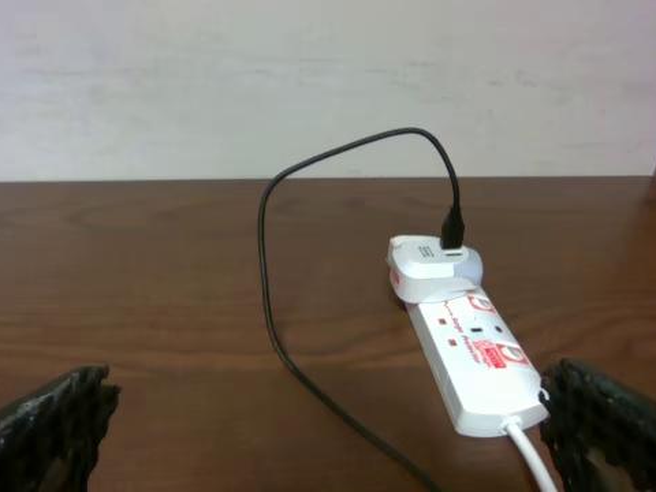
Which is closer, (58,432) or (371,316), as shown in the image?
(58,432)

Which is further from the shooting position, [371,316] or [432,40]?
[432,40]

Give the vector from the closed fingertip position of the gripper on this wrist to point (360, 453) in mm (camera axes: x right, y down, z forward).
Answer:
(22, 89, 169)

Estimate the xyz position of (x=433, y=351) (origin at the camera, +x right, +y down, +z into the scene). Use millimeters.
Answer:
(75, 75, 317)

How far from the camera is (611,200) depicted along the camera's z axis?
0.57 metres

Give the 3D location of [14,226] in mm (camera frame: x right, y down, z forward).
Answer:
(-352, -22, 484)

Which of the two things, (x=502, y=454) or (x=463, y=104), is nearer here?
(x=502, y=454)

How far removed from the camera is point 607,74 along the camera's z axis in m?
0.59

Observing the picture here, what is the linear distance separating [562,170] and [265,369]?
55.5cm

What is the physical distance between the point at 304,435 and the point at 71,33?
514mm

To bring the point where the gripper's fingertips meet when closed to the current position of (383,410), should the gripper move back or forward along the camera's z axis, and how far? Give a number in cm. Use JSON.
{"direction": "forward", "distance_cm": 19.5}

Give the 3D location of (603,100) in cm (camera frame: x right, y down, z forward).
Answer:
(37.5, -19.8, 60.7)

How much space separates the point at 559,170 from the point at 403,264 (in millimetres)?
430

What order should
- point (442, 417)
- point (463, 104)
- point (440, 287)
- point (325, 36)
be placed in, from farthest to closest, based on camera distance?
point (463, 104) → point (325, 36) → point (440, 287) → point (442, 417)

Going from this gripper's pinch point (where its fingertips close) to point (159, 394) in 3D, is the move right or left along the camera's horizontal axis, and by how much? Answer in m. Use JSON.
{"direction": "left", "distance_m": 0.112}

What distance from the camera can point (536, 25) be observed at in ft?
1.80

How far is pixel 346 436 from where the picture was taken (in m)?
0.27

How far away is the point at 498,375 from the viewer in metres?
0.29

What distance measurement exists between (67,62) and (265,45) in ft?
0.78

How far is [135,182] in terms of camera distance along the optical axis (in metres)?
0.59

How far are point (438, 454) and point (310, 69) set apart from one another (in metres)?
0.46

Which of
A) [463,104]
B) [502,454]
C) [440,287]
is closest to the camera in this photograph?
[502,454]

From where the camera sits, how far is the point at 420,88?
0.57 metres

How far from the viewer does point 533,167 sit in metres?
0.65

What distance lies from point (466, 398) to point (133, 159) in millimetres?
510

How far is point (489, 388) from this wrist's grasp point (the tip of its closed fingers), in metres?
0.22

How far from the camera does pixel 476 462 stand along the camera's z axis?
0.26 metres
